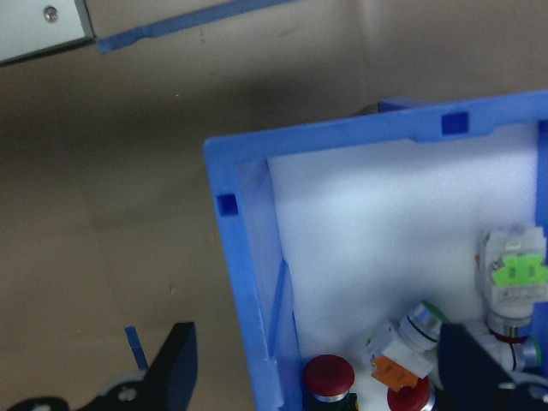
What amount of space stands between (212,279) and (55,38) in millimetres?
183

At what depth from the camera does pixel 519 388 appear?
10.3cm

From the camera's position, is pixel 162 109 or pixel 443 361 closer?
pixel 443 361

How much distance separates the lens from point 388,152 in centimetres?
24.7

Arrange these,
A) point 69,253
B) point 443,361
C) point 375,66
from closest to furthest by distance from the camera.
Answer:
point 443,361 → point 375,66 → point 69,253

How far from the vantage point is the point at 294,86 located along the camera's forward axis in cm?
24.2

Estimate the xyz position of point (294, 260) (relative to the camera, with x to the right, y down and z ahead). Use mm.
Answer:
(11, 38, 272)

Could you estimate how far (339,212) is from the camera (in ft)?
0.854

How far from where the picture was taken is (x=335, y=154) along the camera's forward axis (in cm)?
25.0

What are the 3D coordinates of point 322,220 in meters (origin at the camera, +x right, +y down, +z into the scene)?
(0.030, 0.010, 0.263)

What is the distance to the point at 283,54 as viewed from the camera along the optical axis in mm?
236

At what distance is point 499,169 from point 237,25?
0.183 metres

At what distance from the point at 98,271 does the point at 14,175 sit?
0.283 ft

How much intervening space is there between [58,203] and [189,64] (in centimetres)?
13.4

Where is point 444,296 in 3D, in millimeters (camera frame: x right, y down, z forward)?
(115, 63, 273)

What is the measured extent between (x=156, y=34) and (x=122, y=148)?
0.075 metres

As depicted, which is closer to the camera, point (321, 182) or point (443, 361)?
point (443, 361)

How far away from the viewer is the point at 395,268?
0.884 ft

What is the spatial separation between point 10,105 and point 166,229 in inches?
5.01

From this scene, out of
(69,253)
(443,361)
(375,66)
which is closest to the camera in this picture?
(443,361)

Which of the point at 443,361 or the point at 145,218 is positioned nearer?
the point at 443,361

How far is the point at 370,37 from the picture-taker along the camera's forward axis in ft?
0.751

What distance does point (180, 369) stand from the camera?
12.2 cm
